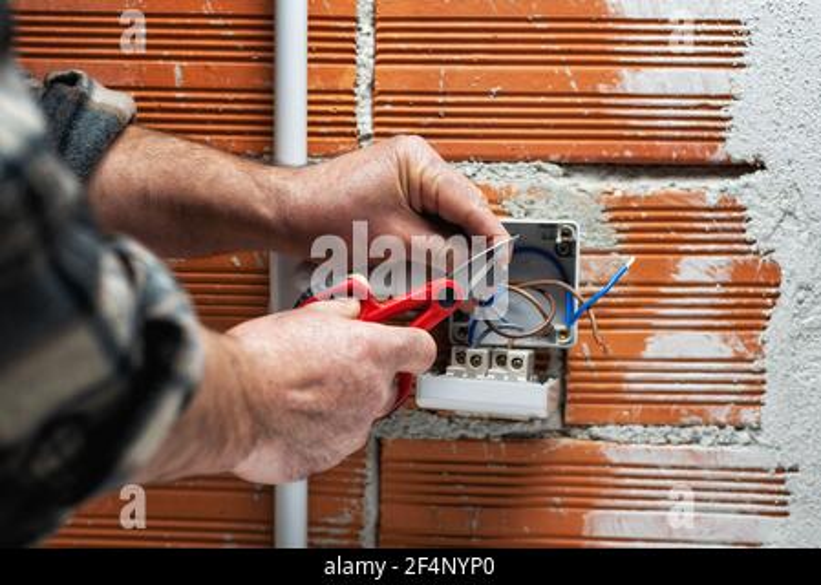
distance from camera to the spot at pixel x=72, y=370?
Maybe 53.5 centimeters.
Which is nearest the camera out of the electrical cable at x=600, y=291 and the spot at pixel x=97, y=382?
The spot at pixel x=97, y=382, it seems.
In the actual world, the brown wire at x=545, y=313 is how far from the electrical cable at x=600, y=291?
Looks like 3.8 centimeters.
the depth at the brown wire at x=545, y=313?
It's about 86.3 centimeters away.
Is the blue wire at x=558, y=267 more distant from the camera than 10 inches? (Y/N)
Y
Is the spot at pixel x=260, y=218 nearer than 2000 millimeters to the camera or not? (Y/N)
Y
